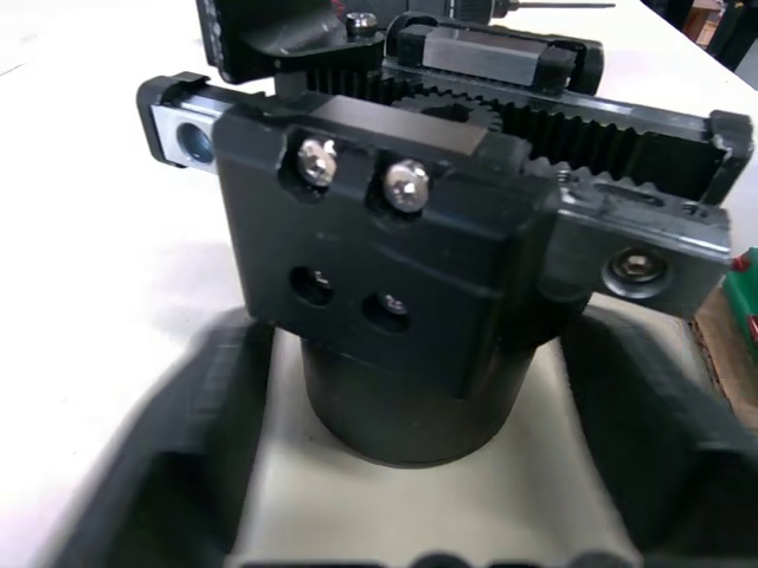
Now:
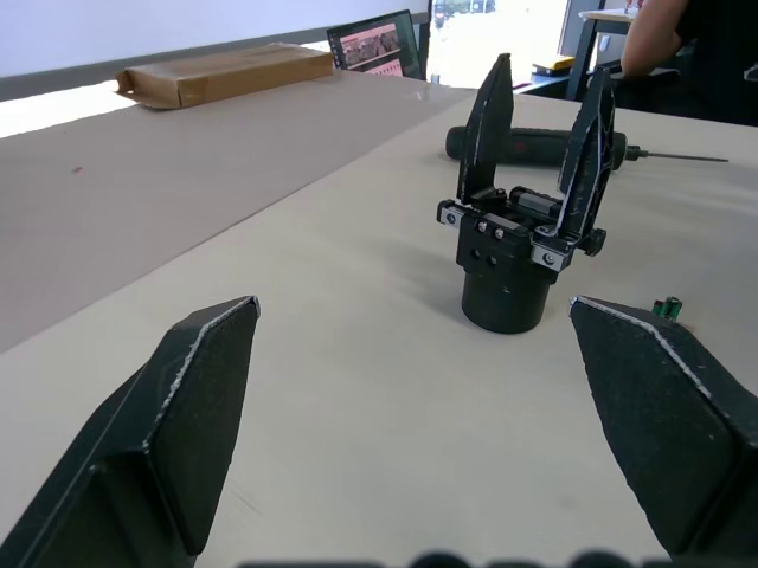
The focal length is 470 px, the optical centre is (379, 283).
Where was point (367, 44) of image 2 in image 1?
out of view
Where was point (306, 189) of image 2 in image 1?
out of view
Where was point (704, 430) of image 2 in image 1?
on the gripper
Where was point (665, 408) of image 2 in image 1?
on the gripper
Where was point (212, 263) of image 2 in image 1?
out of view
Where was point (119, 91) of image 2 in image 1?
out of view
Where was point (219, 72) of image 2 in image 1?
out of view
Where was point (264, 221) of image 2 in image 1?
out of view
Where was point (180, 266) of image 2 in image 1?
out of view
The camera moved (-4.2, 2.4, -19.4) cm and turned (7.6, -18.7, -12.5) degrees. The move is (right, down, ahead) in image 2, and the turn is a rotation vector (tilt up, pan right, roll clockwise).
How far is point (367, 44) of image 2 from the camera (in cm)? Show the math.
Same point in image 1: out of view, so can't triangulate
Estimated depth ≈ 93.7 cm
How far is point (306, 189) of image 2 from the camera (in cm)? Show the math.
Same point in image 1: out of view, so can't triangulate
Estimated depth ≈ 41.4 cm
